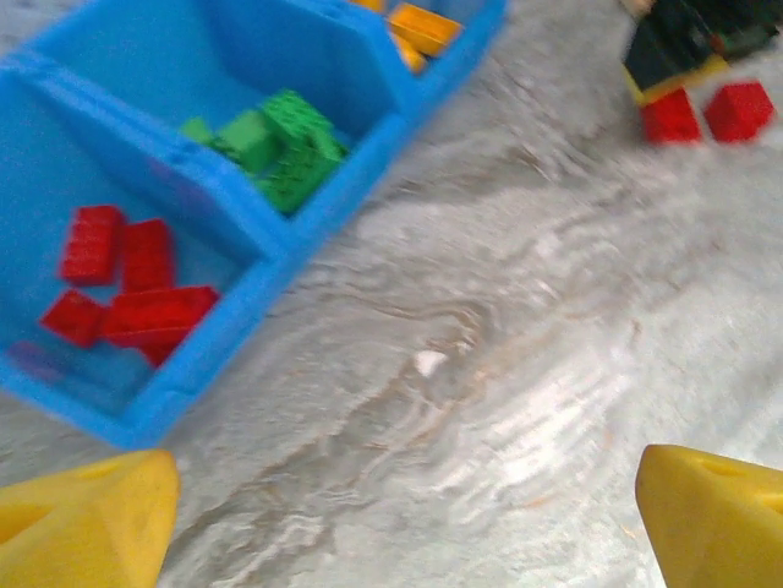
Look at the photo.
The alignment correction needed for the bright blue plastic tray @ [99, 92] in the gripper's frame is 198 mm left and 57 mm up.
Pointing the fingers straight at the green studded plastic brick @ [197, 123] calls for a shift of 173 mm left and 29 mm up.
The approach-axis offset between the TCP and the green studded plastic brick @ [197, 123] is 352 mm.
The bright blue plastic tray sits 309 mm from the camera.
